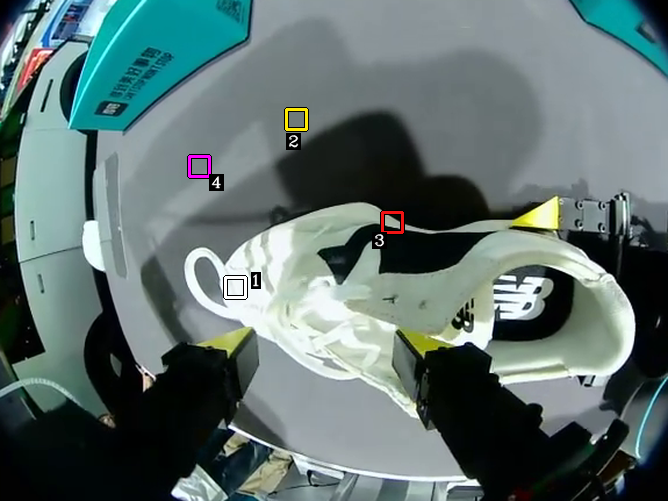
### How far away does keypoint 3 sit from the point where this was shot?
17.6 cm

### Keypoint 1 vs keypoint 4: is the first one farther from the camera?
no

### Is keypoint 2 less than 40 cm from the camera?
yes

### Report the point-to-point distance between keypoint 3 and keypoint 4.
23.0 cm

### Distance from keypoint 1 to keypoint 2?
15.4 cm

